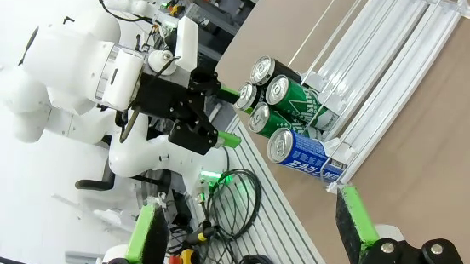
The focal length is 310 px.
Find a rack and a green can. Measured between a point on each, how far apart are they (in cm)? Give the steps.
Rack: at (381, 58), depth ≈ 52.0 cm
Green can: at (295, 100), depth ≈ 48.3 cm
Difference in the image plane ≈ 17.5 cm
Depth difference = 52.0 - 48.3 = 3.7 cm
Straight-line distance = sqrt(difference in the image plane^2 + depth difference^2) = sqrt(17.5^2 + 3.7^2) = 17.9 cm
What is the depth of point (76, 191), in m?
2.722
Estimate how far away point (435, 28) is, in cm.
45.0
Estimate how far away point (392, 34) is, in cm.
51.8
